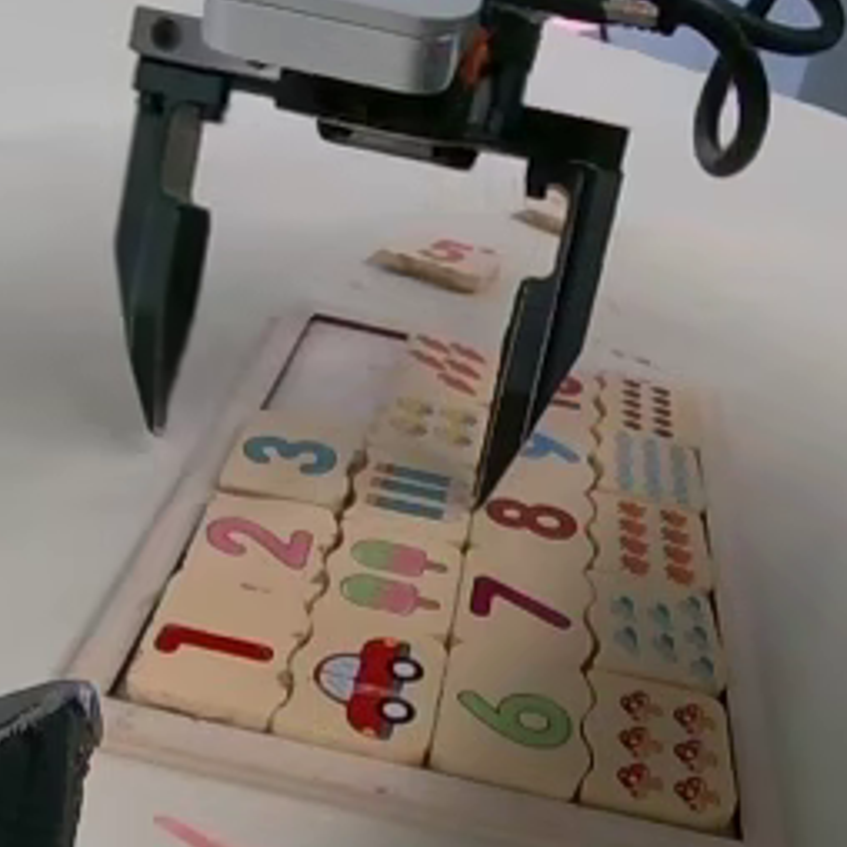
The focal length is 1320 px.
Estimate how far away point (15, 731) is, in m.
0.086
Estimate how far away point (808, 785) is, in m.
0.249
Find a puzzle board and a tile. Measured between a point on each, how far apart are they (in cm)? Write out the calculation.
Puzzle board: pixel (528, 668), depth ~ 25.5 cm
Tile: pixel (661, 741), depth ~ 24.5 cm
Gap in the image plane ~ 2.7 cm
Depth gap = 25.5 - 24.5 = 1.0 cm
Total distance = sqrt(gap in the image plane**2 + depth gap**2) = sqrt(2.7**2 + 1.0**2) = 2.9 cm
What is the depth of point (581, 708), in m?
0.249
